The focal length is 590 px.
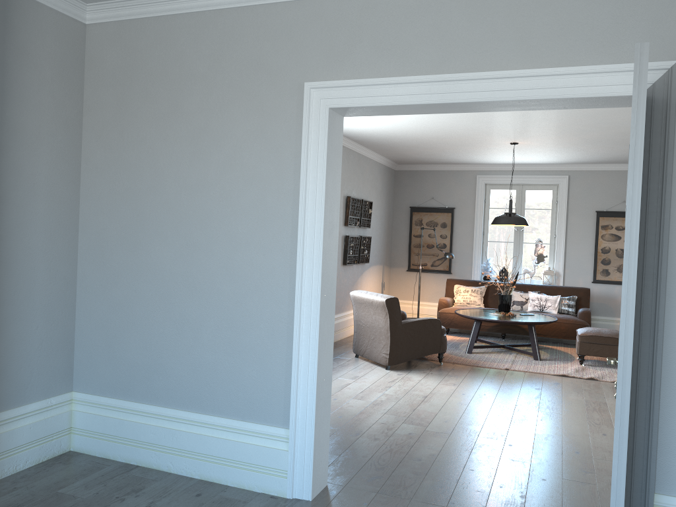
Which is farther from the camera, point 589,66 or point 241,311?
point 241,311

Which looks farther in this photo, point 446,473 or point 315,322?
point 446,473

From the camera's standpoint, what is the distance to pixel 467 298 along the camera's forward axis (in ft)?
29.8

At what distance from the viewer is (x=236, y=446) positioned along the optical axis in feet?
10.6

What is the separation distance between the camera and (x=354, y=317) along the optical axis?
691 centimetres

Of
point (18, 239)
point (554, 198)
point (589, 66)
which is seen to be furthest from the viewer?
point (554, 198)

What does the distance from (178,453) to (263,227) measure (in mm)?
1393

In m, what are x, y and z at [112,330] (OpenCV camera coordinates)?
(-1.38, 0.49, 3.57)

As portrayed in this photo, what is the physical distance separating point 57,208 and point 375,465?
2478 millimetres

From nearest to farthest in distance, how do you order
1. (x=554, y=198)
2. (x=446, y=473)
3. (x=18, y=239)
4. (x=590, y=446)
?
(x=18, y=239)
(x=446, y=473)
(x=590, y=446)
(x=554, y=198)

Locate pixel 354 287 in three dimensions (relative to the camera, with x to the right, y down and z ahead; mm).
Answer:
(249, 559, 8650)

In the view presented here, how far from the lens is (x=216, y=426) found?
10.8ft

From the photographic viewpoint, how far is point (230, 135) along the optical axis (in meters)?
3.28

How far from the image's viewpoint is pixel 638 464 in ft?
8.30

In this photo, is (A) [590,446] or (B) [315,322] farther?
(A) [590,446]

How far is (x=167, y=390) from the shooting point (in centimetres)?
343

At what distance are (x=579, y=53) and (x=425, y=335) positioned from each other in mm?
4248

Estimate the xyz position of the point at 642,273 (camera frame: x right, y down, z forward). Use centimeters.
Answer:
(131, 10, 253)

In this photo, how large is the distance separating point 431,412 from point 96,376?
8.57 feet

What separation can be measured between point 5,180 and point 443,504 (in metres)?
2.93

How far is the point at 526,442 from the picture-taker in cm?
417

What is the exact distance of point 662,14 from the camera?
2.51 m

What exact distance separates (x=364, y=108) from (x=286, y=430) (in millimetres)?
1751
